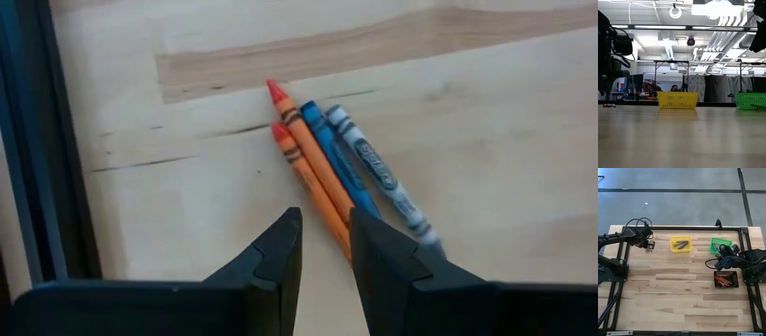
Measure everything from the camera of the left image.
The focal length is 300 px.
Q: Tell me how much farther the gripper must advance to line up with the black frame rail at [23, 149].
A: 3.8 centimetres
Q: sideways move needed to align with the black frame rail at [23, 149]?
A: 14.0 centimetres to the left
